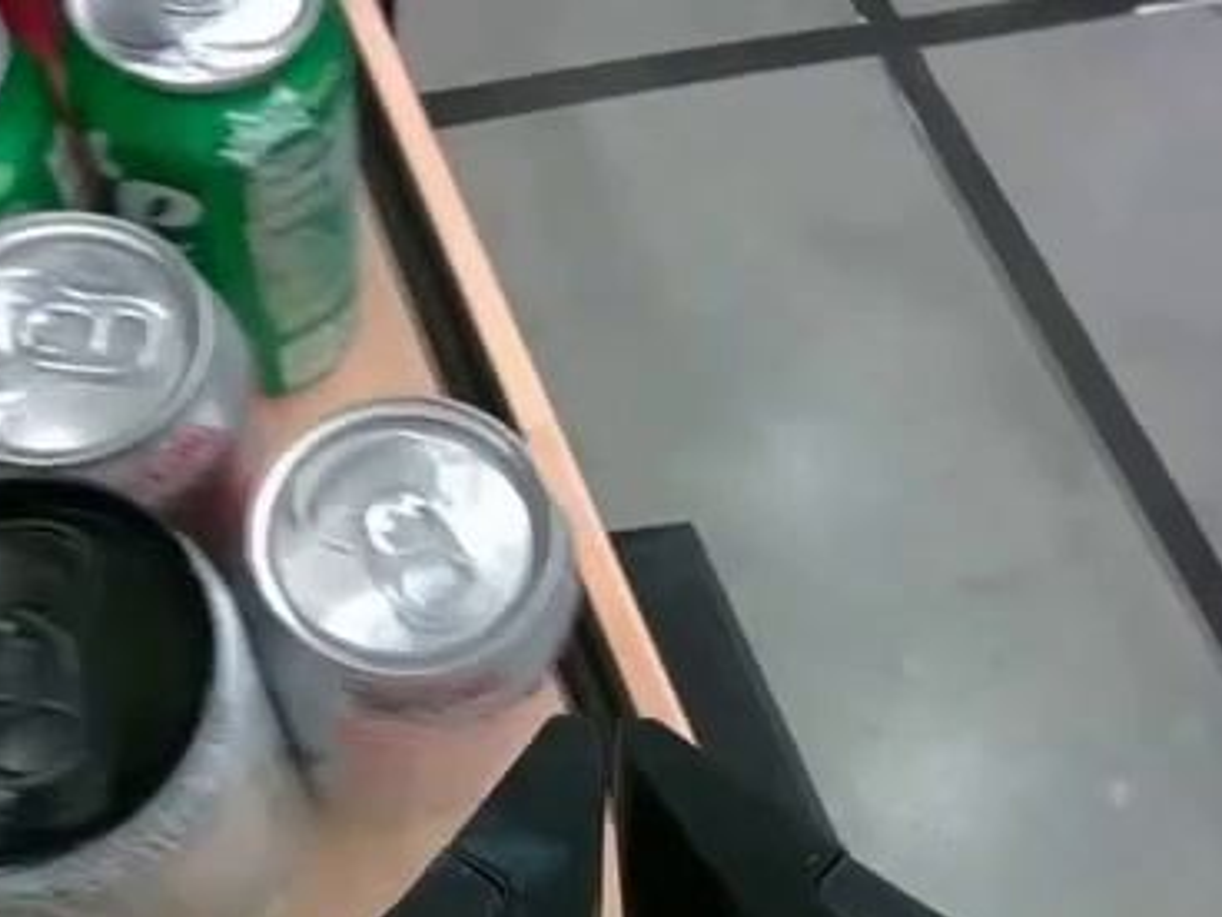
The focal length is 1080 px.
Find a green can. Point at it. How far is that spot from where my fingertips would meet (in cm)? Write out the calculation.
Where the fingertips would meet: at (628, 772), depth ≈ 10.9 cm
Green can: at (210, 81), depth ≈ 21.7 cm
Ahead = object depth - fingertip depth = 21.7 - 10.9 = 10.8 cm
Right of the fingertips ≈ -7.4 cm
Down from the fingertips ≈ -12.1 cm
Straight-line distance = √(ahead² + right² + down²) = √(10.8² + (-7.4)² + (-12.1)²) = 17.8 cm
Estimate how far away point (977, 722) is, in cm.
140.1
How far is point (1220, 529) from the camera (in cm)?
155.0
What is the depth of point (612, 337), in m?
1.563
